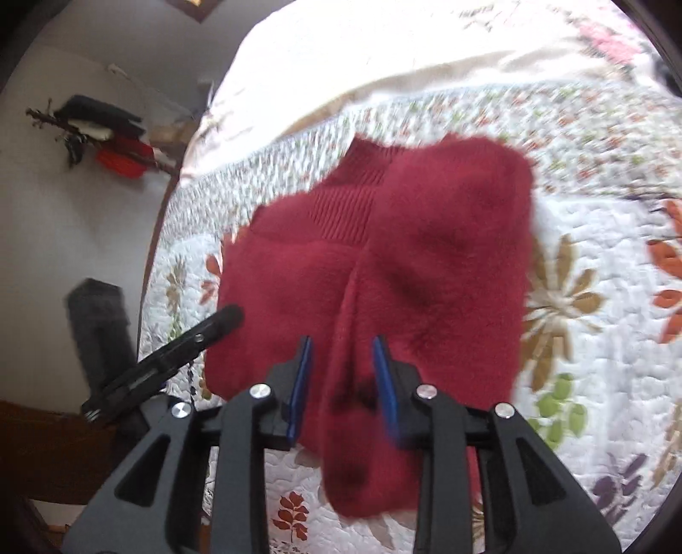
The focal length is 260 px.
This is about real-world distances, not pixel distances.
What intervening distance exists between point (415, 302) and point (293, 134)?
363 mm

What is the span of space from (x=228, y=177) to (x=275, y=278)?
308mm

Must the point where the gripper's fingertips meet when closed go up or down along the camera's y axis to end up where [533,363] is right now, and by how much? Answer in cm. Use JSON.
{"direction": "down", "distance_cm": 2.9}

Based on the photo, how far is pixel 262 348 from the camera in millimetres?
272

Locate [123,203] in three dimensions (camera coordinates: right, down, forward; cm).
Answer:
(-178.1, -62.7, 150.7)

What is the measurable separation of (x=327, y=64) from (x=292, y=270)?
16.85 inches

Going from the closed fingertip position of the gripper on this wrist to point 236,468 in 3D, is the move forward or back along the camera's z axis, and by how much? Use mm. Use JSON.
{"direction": "back", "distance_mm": 81}

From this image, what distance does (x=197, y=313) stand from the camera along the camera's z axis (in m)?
0.40

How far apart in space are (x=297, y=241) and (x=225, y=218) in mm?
211

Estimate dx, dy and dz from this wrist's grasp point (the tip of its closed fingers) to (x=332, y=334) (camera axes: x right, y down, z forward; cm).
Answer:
(-1.0, 1.2, 10.4)

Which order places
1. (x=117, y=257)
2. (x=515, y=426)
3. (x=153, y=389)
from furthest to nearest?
(x=117, y=257)
(x=153, y=389)
(x=515, y=426)

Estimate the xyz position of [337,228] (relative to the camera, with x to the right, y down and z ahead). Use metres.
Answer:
(-0.006, -0.056, 0.275)

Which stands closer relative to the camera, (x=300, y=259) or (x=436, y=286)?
(x=436, y=286)

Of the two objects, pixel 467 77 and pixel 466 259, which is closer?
pixel 466 259

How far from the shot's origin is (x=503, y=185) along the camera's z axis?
0.17 metres

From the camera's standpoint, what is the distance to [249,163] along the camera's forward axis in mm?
440

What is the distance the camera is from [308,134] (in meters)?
0.37

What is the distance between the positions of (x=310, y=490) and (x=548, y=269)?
33.7 cm

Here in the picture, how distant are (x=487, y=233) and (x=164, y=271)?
2.157 ft

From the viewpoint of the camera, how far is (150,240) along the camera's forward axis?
68.80 inches

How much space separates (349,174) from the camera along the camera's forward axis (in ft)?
0.91

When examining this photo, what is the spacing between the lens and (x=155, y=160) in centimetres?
147.9

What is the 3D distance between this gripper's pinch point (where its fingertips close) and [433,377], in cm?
8.2

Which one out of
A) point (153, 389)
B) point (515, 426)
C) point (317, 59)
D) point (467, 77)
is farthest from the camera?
point (317, 59)

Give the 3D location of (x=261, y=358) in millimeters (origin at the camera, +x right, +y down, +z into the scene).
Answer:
(-88, 85, 269)

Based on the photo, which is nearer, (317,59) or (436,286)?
(436,286)

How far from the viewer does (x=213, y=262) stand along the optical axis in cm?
40.4
